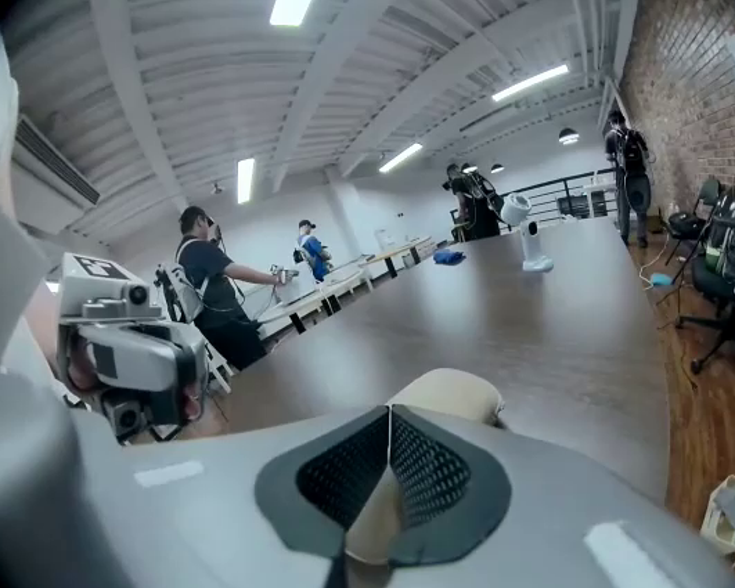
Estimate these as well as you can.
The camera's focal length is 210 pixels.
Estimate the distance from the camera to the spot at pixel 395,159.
166.2 inches
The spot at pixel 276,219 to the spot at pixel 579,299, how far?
190.2 inches
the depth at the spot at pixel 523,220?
15.0 inches
